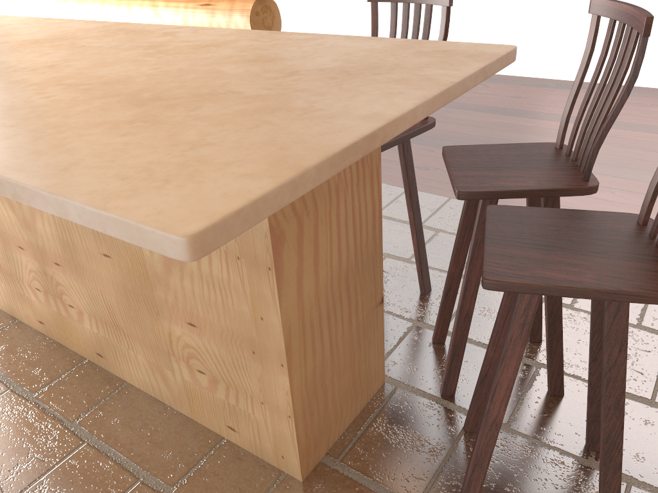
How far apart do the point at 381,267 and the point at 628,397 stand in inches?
40.9

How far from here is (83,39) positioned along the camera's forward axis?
2.05 meters

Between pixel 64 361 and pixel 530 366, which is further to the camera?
pixel 64 361

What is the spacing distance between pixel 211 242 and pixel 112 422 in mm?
1685

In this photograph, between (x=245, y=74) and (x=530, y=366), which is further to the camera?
(x=530, y=366)

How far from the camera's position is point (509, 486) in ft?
5.88

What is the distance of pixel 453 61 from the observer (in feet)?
4.60

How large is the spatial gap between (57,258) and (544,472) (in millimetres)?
1884

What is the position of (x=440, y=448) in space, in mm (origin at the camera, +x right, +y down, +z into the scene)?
(378, 686, 1933)

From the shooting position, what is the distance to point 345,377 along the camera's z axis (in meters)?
1.93

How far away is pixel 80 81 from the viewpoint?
147cm

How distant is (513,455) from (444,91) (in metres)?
1.29

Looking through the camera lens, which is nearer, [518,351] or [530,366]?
[518,351]

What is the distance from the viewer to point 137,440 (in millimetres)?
2045

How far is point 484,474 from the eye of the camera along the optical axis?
1.65 meters

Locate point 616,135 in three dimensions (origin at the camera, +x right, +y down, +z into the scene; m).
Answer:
(2.20, -0.85, 4.36)

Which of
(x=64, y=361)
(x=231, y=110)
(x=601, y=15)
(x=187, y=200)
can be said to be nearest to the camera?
(x=187, y=200)

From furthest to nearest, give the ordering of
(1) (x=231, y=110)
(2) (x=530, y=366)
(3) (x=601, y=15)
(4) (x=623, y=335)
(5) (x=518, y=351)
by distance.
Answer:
(2) (x=530, y=366), (3) (x=601, y=15), (5) (x=518, y=351), (4) (x=623, y=335), (1) (x=231, y=110)

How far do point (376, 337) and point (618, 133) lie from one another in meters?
3.34

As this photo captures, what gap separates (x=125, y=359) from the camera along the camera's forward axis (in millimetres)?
2227

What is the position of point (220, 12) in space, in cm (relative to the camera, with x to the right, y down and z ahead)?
(-70, -151, 368)

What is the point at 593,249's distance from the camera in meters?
1.37

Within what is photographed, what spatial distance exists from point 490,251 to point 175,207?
2.83ft
